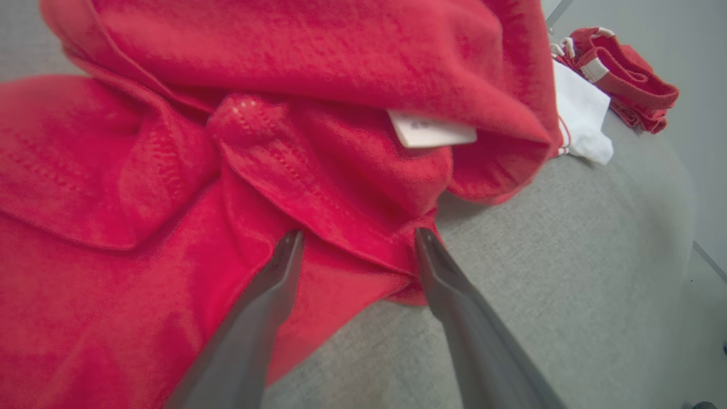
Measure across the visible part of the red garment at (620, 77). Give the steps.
Real size ≈ 14.9 cm
Opposite edges: (571, 33), (666, 118)
Size in the image = √((666 − 571)² + (118 − 33)²) = 127 px
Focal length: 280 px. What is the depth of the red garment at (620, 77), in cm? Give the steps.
Depth = focal length × real size / size in the image = 280 × 14.9 / 127 = 32.9 cm
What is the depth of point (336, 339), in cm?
9.4
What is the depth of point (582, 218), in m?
0.184
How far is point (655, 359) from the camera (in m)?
0.160
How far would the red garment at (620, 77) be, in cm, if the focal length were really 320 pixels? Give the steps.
Depth = focal length × real size / size in the image = 320 × 14.9 / 127 = 37.5 cm
